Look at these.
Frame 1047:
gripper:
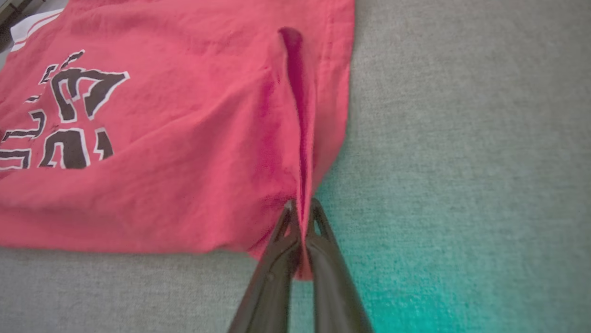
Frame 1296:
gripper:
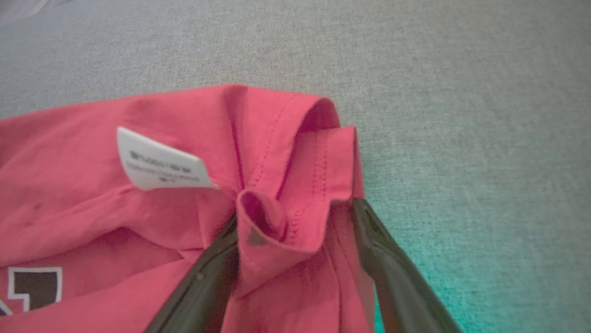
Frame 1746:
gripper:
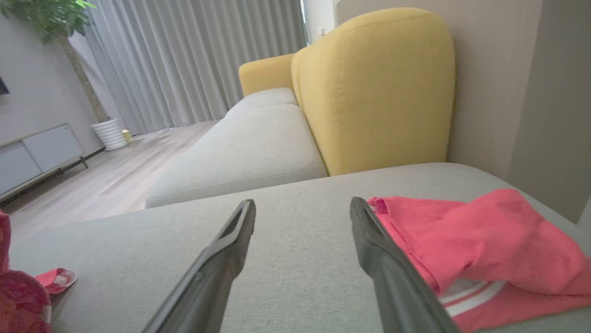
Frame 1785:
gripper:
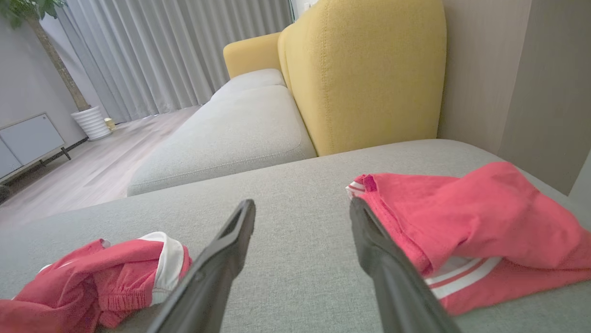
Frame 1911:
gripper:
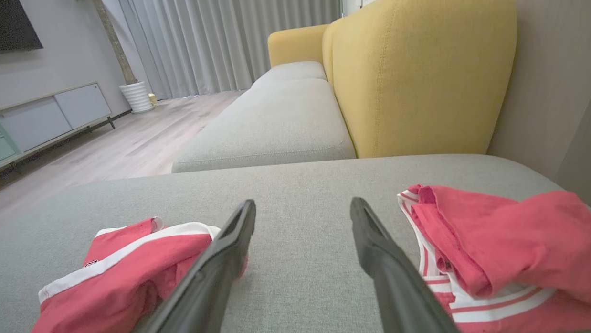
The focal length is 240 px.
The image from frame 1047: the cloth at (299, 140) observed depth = 104 millimetres.
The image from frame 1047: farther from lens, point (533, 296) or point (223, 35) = Point (223, 35).
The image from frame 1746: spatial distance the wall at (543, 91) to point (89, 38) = 4810 millimetres.
